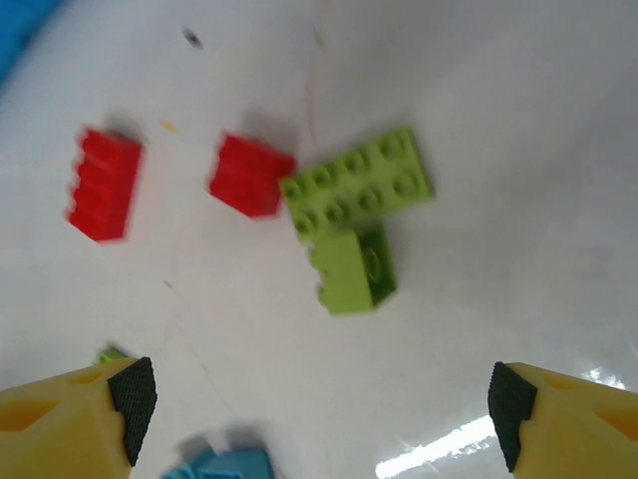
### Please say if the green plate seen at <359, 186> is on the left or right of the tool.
right

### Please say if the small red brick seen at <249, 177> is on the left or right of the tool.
left

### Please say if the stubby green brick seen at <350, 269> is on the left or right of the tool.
right

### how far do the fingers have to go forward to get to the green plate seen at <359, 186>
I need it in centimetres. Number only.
8.8

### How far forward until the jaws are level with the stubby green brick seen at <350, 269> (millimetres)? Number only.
59

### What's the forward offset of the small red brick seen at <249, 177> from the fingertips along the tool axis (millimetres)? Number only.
103

